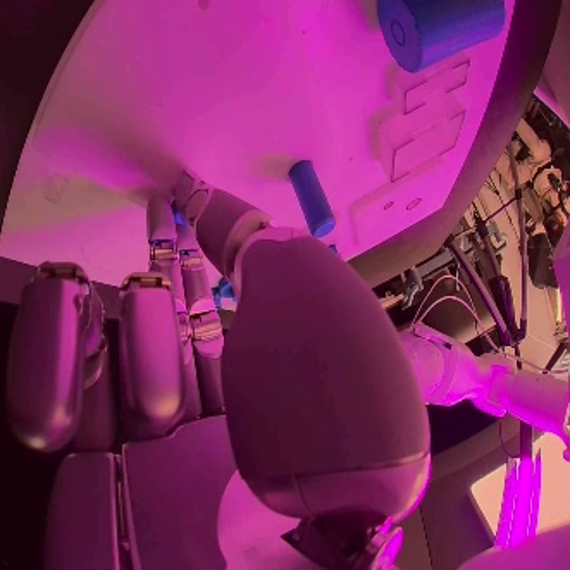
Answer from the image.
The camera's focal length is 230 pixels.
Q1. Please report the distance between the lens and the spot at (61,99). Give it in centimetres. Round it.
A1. 5 centimetres

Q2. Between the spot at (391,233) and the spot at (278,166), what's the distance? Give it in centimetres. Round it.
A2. 26 centimetres

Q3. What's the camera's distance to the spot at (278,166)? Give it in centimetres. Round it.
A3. 15 centimetres

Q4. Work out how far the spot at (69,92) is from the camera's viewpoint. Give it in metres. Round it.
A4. 0.05 metres

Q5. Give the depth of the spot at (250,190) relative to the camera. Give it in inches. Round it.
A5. 6 inches

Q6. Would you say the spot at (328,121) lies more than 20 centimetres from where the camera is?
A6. no

